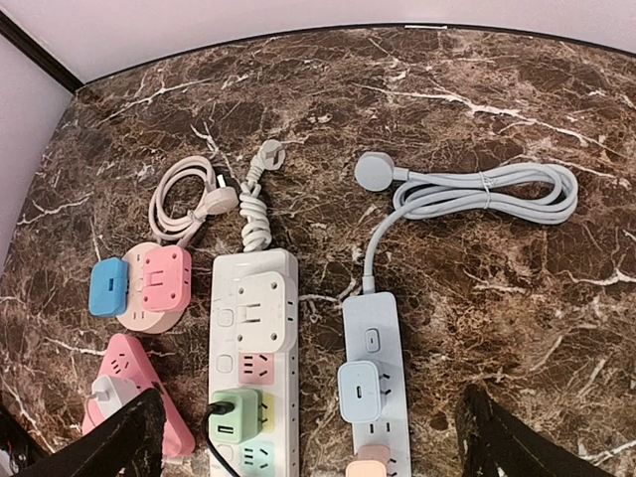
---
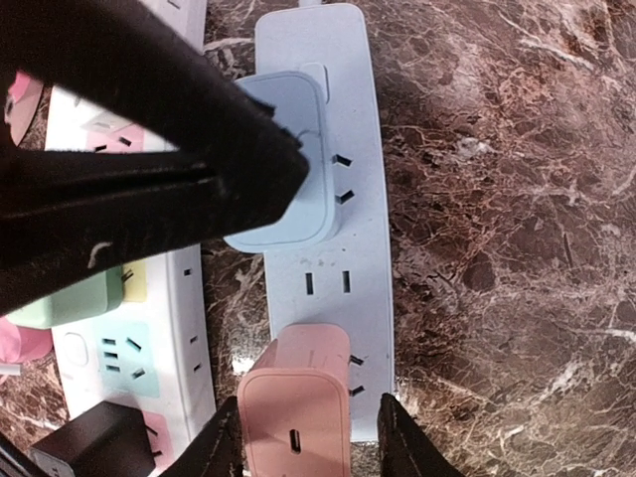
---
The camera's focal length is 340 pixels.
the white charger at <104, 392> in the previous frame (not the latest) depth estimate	26 centimeters
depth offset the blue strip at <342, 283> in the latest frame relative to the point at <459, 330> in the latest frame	-2 centimeters
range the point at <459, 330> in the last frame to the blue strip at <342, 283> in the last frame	6 centimeters
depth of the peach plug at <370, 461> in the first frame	19 centimeters
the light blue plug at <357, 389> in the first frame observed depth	21 centimeters
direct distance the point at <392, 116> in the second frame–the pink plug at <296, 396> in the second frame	12 centimeters
